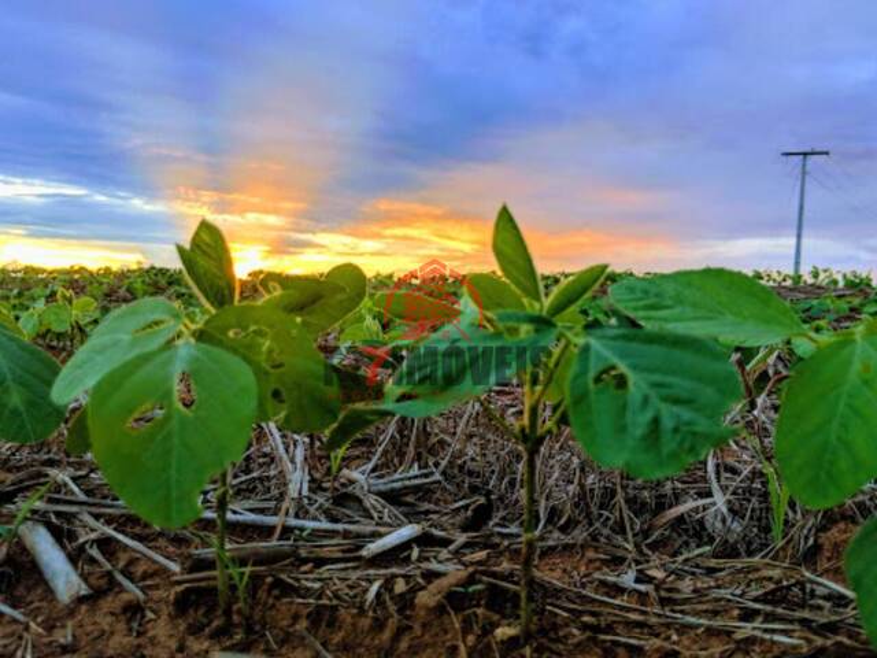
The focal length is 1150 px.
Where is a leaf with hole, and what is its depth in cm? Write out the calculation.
Location: (171, 427)
Opposite edges: (125, 502), (222, 350)
Span in the image = √((222 − 125)² + (502 − 350)²) = 180 px
Actual span ≈ 5.6 cm
Depth = focal length × actual span ÷ span in the image = 1150 × 5.6 ÷ 180 = 35.8 cm
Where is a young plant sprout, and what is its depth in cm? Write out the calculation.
Location: (587, 368)
Opposite edges: (344, 413), (800, 331)
Span in the image = √((800 − 344)² + (413 − 331)²) = 463 px
Actual span ≈ 14.4 cm
Depth = focal length × actual span ÷ span in the image = 1150 × 14.4 ÷ 463 = 35.8 cm
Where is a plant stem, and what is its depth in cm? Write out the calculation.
Location: (529, 540)
Opposite edges: (526, 644), (532, 442)
Span in the image = √((532 − 526)² + (644 − 442)²) = 202 px
Actual span ≈ 7.0 cm
Depth = focal length × actual span ÷ span in the image = 1150 × 7.0 ÷ 202 = 39.9 cm
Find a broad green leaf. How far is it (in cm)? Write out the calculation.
Location: (709, 306)
Opposite edges: (610, 289), (803, 326)
Span in the image = √((803 − 610)² + (326 − 289)²) = 197 px
Actual span ≈ 6.5 cm
Depth = focal length × actual span ÷ span in the image = 1150 × 6.5 ÷ 197 = 37.9 cm
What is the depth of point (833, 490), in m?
0.366
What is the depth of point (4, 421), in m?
0.440
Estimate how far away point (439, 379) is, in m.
0.356
